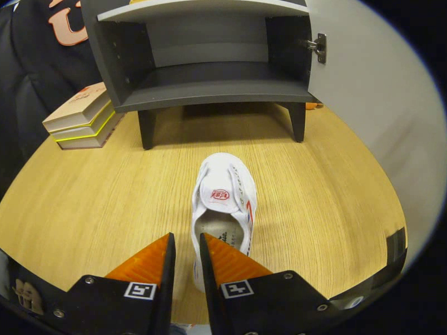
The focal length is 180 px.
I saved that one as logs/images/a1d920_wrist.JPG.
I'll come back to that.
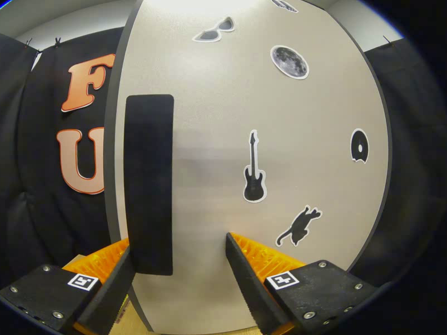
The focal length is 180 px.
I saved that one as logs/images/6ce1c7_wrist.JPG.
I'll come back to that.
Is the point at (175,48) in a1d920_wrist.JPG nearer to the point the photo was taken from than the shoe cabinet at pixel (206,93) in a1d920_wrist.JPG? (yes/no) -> No.
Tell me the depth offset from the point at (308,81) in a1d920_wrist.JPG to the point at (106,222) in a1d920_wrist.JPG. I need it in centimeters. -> -5.3 cm.
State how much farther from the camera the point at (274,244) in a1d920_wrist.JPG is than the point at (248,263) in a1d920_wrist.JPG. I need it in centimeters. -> 11.5 cm.
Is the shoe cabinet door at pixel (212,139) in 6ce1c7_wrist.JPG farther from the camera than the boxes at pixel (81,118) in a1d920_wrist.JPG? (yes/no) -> No.
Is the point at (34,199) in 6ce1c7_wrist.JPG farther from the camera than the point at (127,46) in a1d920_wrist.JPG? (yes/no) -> Yes.
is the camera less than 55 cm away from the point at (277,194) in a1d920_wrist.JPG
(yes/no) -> Yes.
